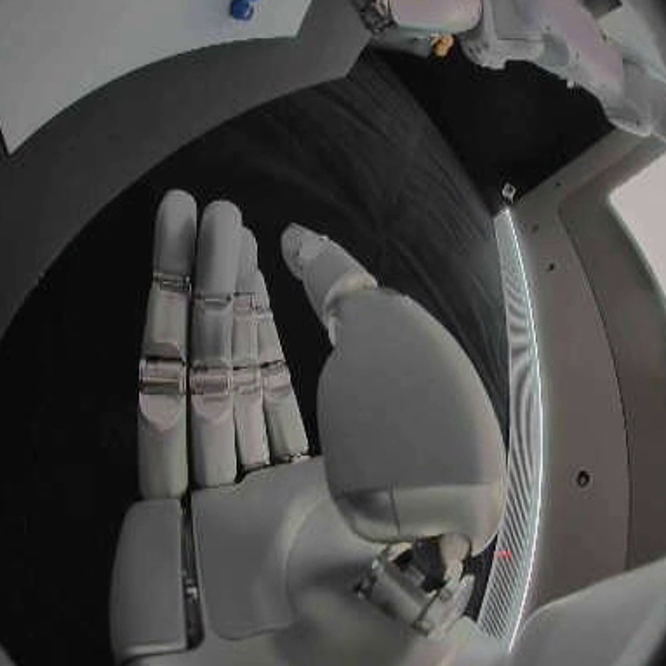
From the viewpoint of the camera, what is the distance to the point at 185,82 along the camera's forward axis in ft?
0.52

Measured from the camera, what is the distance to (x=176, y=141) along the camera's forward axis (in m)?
0.21

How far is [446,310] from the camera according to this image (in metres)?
1.10

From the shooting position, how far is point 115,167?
0.483ft

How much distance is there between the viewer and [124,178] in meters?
0.17
